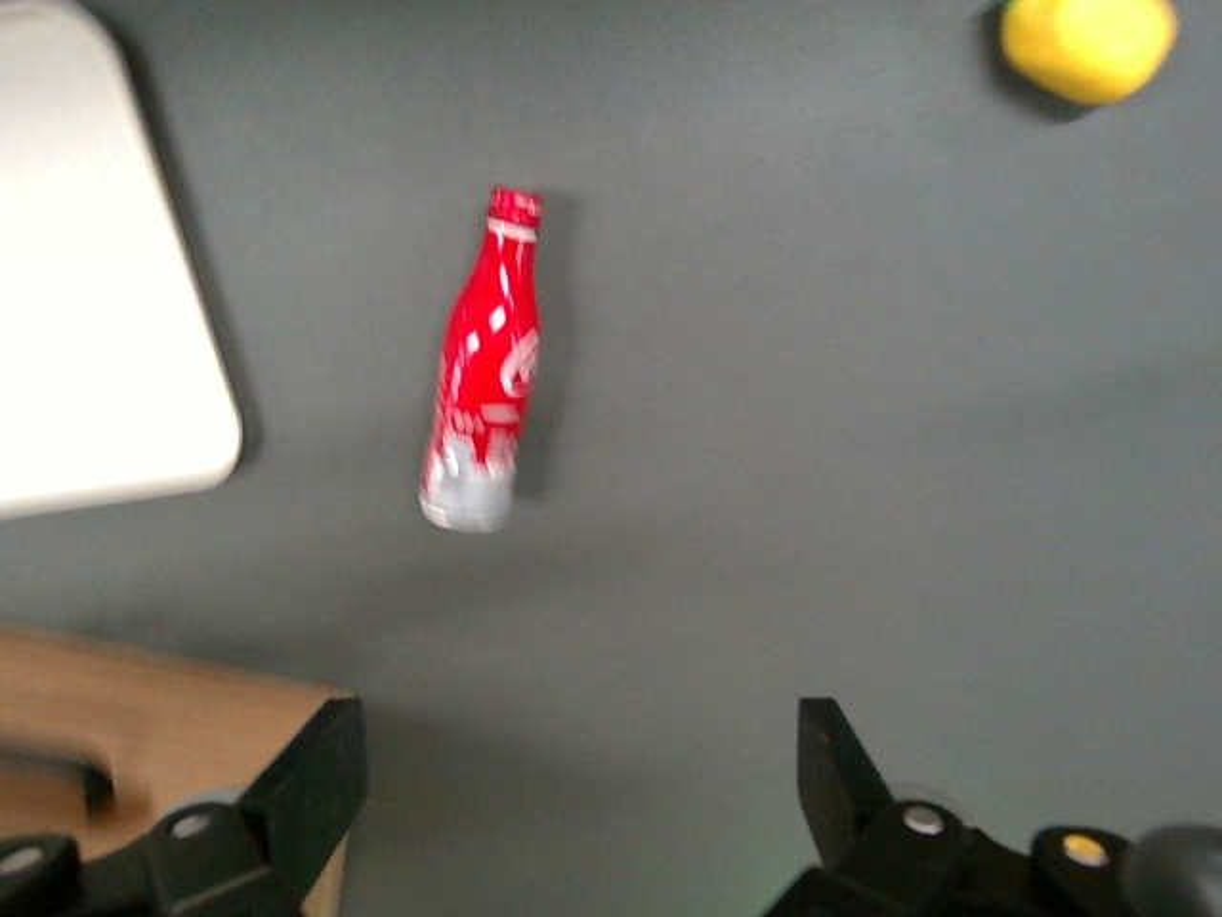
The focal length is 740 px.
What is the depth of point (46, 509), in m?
0.46
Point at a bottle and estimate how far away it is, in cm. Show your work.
Pixel: (487, 369)
Edges: (457, 532), (520, 190)
Apparent span = √((520 - 457)² + (532 - 190)²) = 348 px
Actual span ≈ 19.2 cm
Depth = focal length · actual span / apparent span = 740 · 19.2 / 348 = 40.8 cm
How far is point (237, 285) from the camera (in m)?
0.42
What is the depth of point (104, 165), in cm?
40.0
